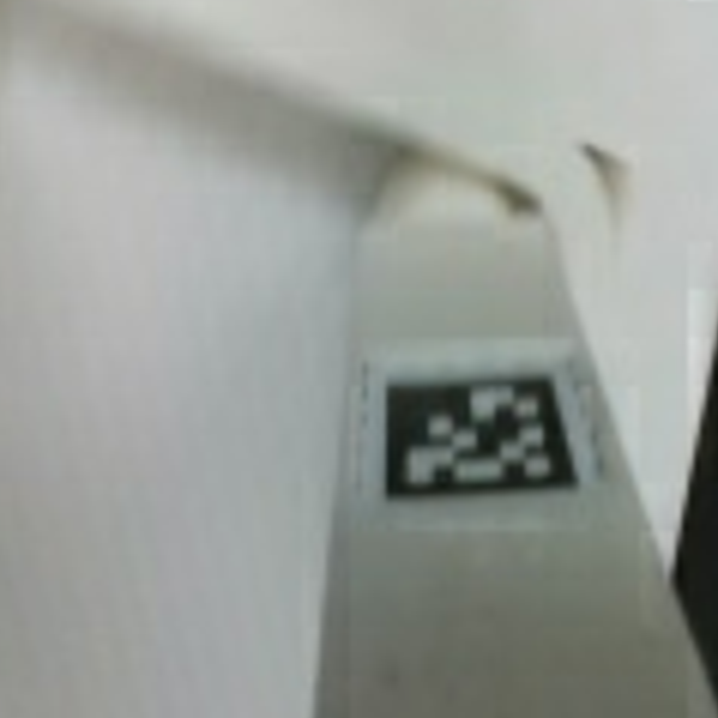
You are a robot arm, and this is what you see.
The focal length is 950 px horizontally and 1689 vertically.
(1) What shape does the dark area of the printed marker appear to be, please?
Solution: Roughly rectangular, slightly skewed
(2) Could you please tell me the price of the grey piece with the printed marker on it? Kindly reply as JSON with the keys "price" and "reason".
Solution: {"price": null, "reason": "The photo doesn't show what the piece costs, so I can't tell."}
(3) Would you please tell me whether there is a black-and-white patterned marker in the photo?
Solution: Yes, there is a black-and-white patterned marker on the grey surface.
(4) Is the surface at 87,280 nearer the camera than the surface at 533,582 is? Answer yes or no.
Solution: No
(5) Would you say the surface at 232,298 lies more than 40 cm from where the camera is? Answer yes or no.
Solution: No
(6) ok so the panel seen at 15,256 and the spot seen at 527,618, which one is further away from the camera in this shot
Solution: The panel
